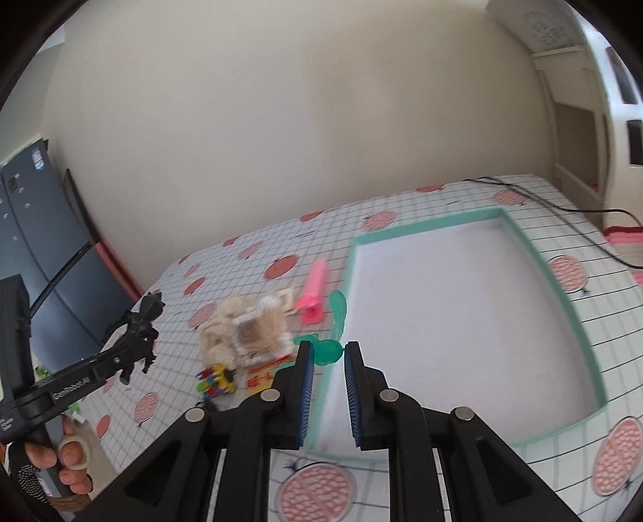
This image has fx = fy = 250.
Q1. Of the two, the beige plush seen at (x=229, y=325) and the colourful small toy seen at (x=217, y=380), which is closest to the camera?
A1. the colourful small toy

Q2. Depth-wise, pixel (x=132, y=253) or the pink toy seen at (x=316, y=291): which comes first?
A2. the pink toy seen at (x=316, y=291)

Q3. From the camera, how far is pixel (x=443, y=361)? A rough figure will do.
A3. approx. 19 centimeters

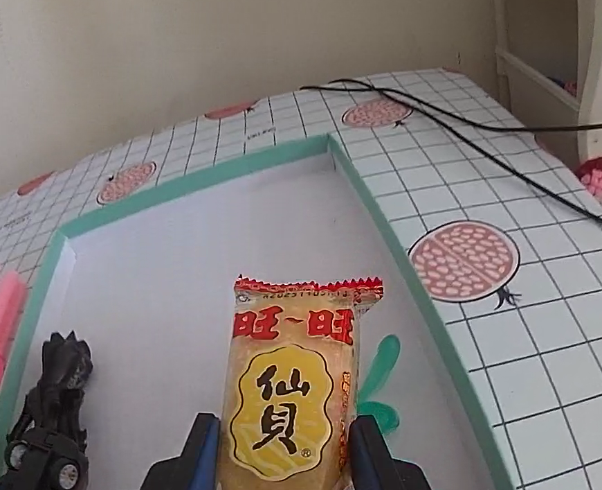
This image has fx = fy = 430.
Q4. Of the two, pixel (x=543, y=443) and pixel (x=506, y=147), which is closest to the camera?
A4. pixel (x=543, y=443)

Q5. Depth-wise, the rice-cracker packet seen at (x=294, y=400) or pixel (x=564, y=82): which comes first?
A5. the rice-cracker packet seen at (x=294, y=400)

Q6. From the camera, how far is pixel (x=522, y=138)? A rough figure will do.
A6. approx. 31 centimeters

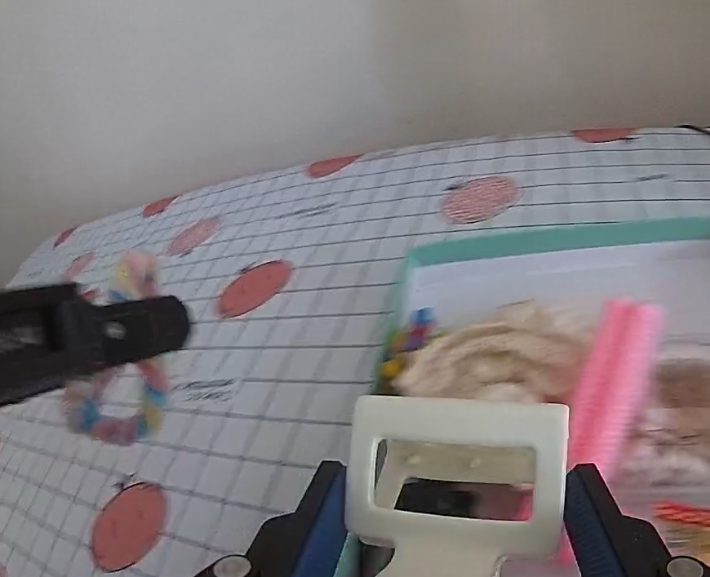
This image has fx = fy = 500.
Q7. Of the two, pixel (x=343, y=251) and the cream scrunchie seen at (x=493, y=357), which is closest to the camera?
A7. the cream scrunchie seen at (x=493, y=357)

Q8. Depth-wise, pixel (x=282, y=20) or pixel (x=273, y=272): which comes first?
A8. pixel (x=273, y=272)

Q9. From the camera, how far is pixel (x=647, y=134)? A rough figure will do.
A9. approx. 39 centimeters

